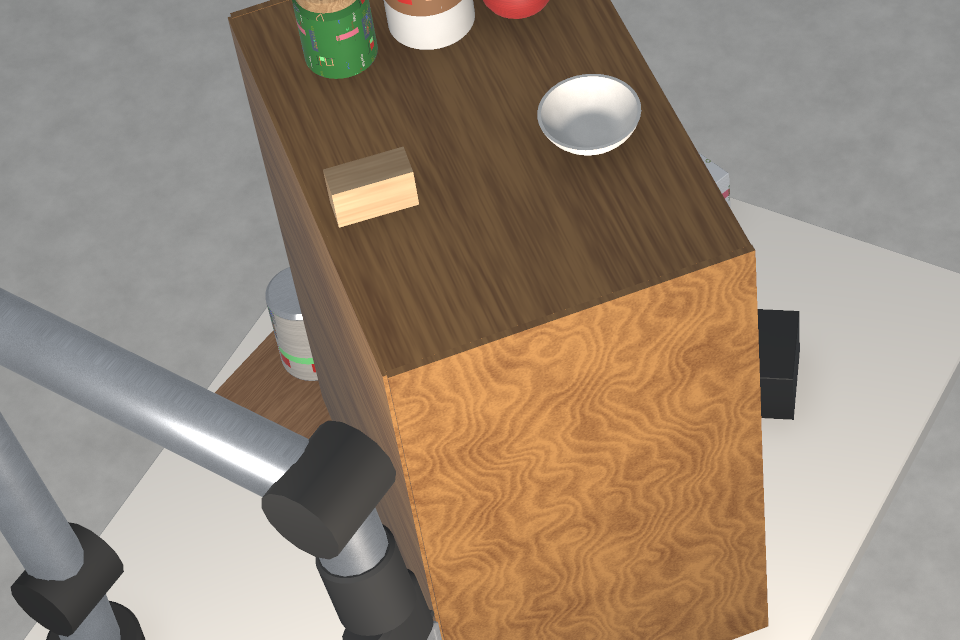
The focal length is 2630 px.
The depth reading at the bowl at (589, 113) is 2.2 metres.
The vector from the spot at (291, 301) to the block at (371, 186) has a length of 0.6 metres.
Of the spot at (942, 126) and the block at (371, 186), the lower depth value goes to the block at (371, 186).
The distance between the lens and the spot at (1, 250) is 3.9 metres.
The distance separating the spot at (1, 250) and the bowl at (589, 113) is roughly 1.9 metres.
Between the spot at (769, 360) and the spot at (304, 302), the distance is 0.5 metres.
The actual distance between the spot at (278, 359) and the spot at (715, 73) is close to 1.4 metres.
